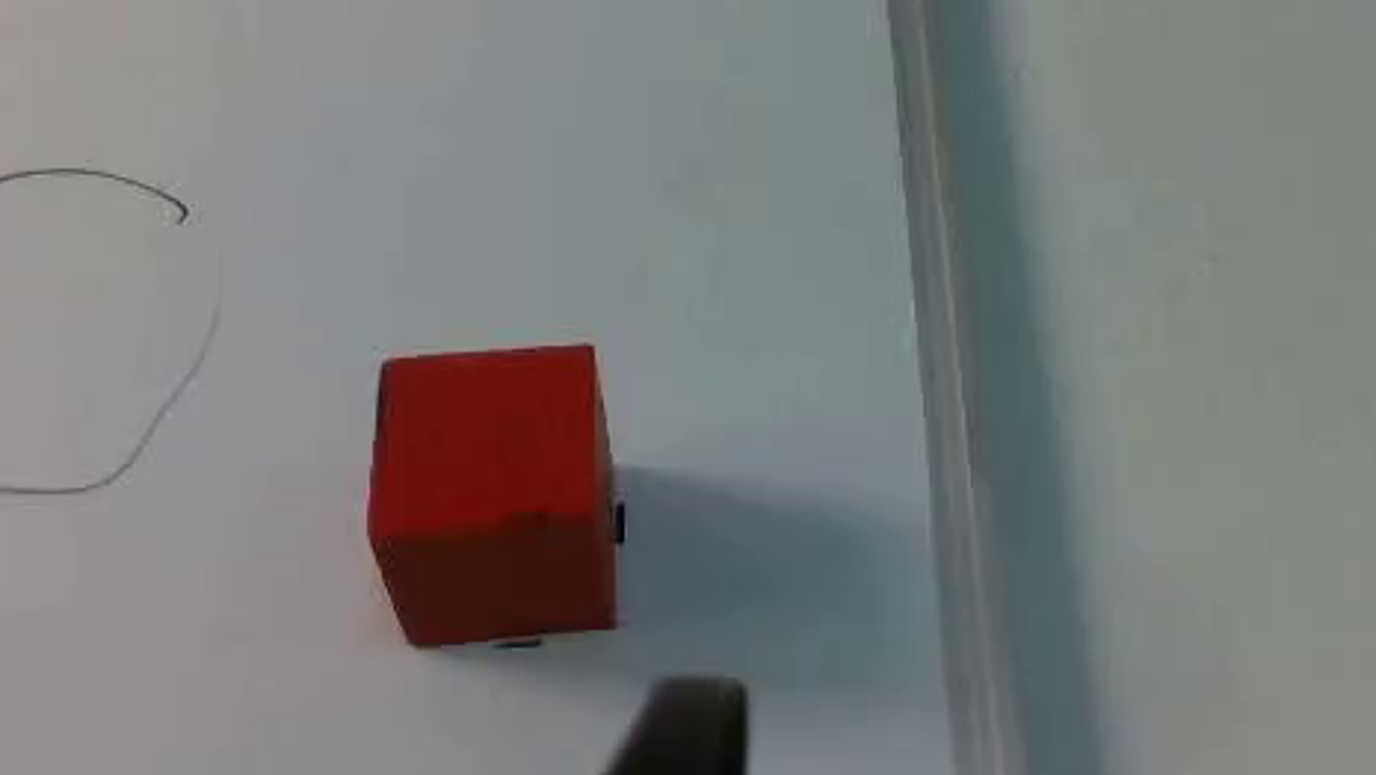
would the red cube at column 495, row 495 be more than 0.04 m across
yes
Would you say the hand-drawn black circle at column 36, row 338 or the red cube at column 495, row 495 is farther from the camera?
the hand-drawn black circle
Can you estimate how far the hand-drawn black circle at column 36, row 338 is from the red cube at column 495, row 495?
17.9 cm
